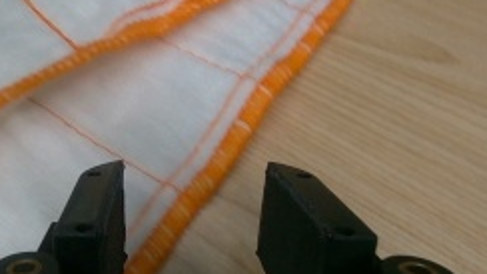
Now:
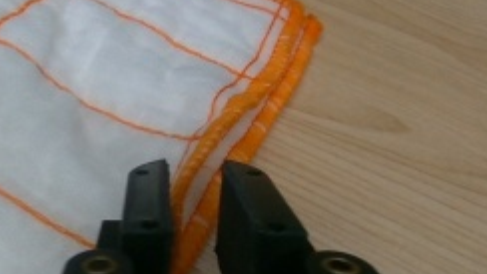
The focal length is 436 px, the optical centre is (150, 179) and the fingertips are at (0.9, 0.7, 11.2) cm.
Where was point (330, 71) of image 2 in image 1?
[378, 2]
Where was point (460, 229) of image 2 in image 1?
out of view
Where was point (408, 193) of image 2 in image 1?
[453, 119]
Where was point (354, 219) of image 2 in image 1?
[396, 139]
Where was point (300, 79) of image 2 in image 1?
[346, 9]
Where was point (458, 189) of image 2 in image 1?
out of view
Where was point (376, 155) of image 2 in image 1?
[422, 82]
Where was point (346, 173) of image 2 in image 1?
[390, 96]
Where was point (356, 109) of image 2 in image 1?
[403, 38]
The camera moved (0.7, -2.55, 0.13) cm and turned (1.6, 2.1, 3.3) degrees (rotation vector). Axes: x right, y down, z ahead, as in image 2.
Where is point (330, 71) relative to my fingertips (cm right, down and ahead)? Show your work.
Match in image 1: (378, 2)
Lens distortion: small
With the camera's turn undone = (378, 2) rotated by (-1.6, -2.1, -3.3) degrees = (346, 7)
Shift in y = 7 - 71 = -64 px
Pixels from centre = 7 - 179 = -172 px
Depth = (focal length * move down - pixels from centre * move ahead) / shift = (436 * (-2.55) - (-172) * 0.13) / (-64) = (-1111.8 - (-22.36)) / (-64) = -1089.44 / (-64) = 17.0 cm
Right of the camera = (x - centre x) * depth / focal length = (330 - 150) * 17.0 / 436 = 7.0 cm
Down from the camera = (y - centre y) * depth / focal length = (71 - 179) * 17.0 / 436 = -4.2 cm
From the fingertips = (right, down, depth) - fingertips = (7.0, -4.2, 17.0) - (0.9, 0.7, 11.2) = (6.1, -4.9, 5.8) cm
Between the fingers? no
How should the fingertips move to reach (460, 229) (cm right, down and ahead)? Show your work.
Match in image 1: out of view, so can't triangulate
Estimated depth ~ 13.8 cm
Right of the camera = (x - centre x) * depth / focal length = (460 - 150) * 13.8 / 436 = 9.8 cm
Down from the camera = (y - centre y) * depth / focal length = (229 - 179) * 13.8 / 436 = 1.6 cm
From the fingertips = (right, down, depth) - fingertips = (9.8, 1.6, 13.8) - (0.9, 0.7, 11.2) = (8.9, 0.9, 2.6) cm
Between the fingers? no
